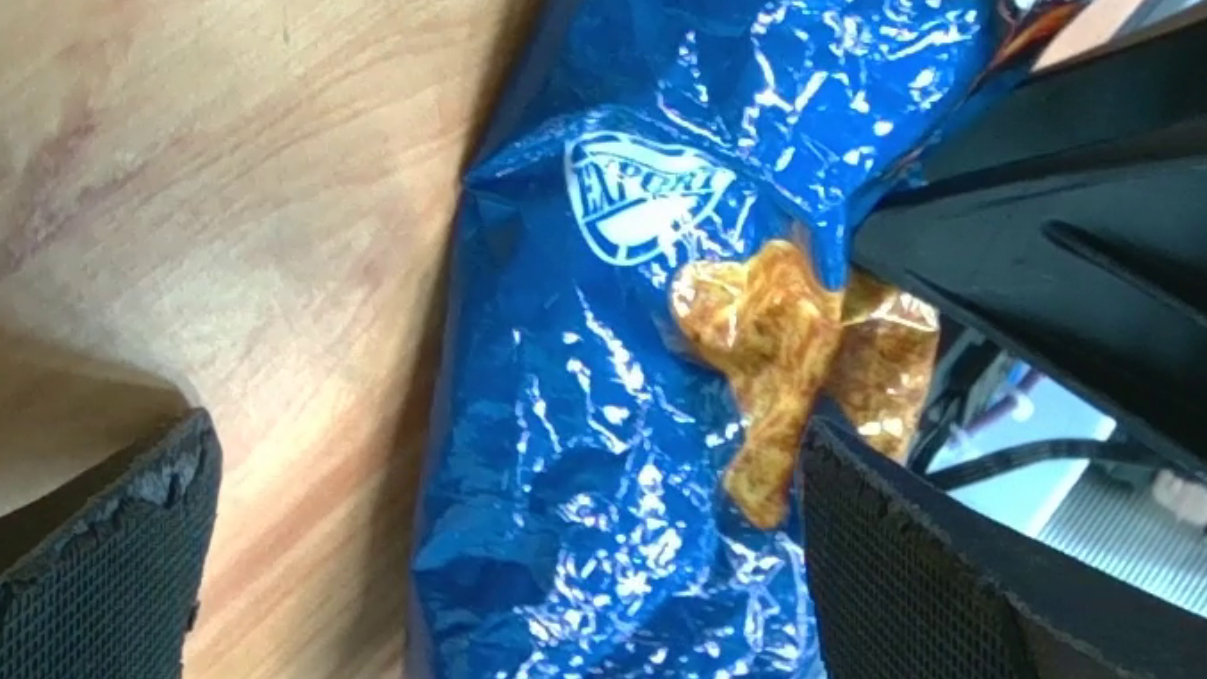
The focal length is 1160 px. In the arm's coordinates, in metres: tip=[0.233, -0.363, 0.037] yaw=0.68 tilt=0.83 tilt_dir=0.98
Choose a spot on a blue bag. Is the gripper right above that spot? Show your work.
Blue bag: pixel (639, 446)
Where the gripper would land: (356, 339)
Offset right in the image: about 0.032 m
Offset up in the image: about -0.024 m
Image right, in the arm's axes = (cos(yaw), sin(yaw)) = (cos(0.68), sin(0.68)) = (0.778, 0.629)
Image up, in the arm's axes = (-sin(yaw), cos(yaw)) = (-0.629, 0.778)
Move = offset right * image right + offset up * image up = 0.032 * (0.778, 0.629) + (-0.024) * (-0.629, 0.778) = (0.040, 0.001) m
Target = tip + move = (0.233, -0.363) + (0.040, 0.001) = (0.273, -0.362) m
Distance to move = sqrt(0.040^2 + 0.001^2) = 0.040 m
Lined up (within 0.02 m)? 0.040 >= 0.02, so no
